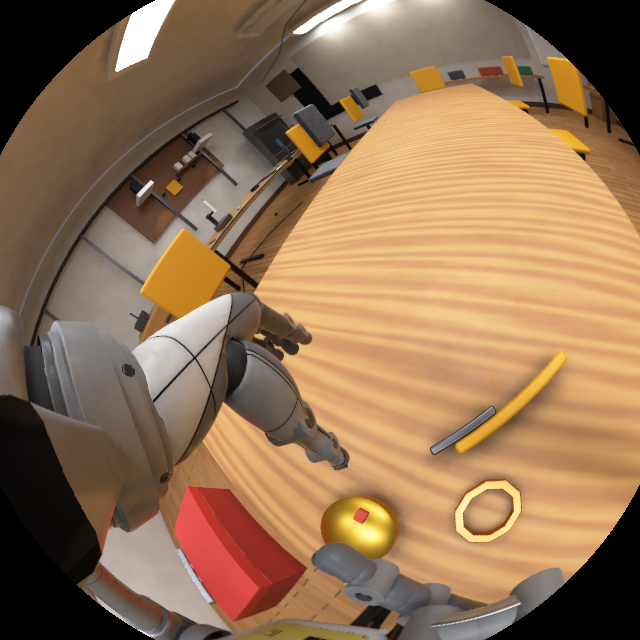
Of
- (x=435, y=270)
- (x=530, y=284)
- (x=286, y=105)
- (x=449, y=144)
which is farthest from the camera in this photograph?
(x=286, y=105)

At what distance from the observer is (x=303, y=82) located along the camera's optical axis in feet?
9.392

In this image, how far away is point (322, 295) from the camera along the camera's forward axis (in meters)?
0.541

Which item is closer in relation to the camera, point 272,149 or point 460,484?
point 460,484

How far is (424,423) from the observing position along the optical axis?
0.872 ft

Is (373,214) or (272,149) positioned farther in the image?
(272,149)

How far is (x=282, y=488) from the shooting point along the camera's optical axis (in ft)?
1.079

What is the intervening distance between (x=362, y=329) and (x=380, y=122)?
203.5 cm

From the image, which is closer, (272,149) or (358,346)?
(358,346)

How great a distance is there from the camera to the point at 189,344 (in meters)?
0.063

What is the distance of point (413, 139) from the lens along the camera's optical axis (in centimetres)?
75.8

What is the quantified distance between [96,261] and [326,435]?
175.72 inches

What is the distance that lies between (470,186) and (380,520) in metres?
0.749

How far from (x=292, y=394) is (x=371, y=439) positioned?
10.73 inches

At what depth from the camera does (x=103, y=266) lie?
7.557 ft

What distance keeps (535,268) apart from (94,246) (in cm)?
459.4

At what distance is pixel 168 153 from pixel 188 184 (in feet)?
2.951

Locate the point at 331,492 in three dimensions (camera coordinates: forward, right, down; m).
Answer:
(0.281, 0.019, 0.286)

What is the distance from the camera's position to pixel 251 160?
410.9cm

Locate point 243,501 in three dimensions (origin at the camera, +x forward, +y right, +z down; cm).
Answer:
(114.8, -57.1, 135.5)

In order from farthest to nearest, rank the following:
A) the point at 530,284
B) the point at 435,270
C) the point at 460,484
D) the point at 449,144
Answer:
the point at 449,144 → the point at 435,270 → the point at 530,284 → the point at 460,484

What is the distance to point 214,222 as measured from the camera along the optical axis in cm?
220.6

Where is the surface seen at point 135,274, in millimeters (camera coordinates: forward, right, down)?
(2798, -3257, -803)
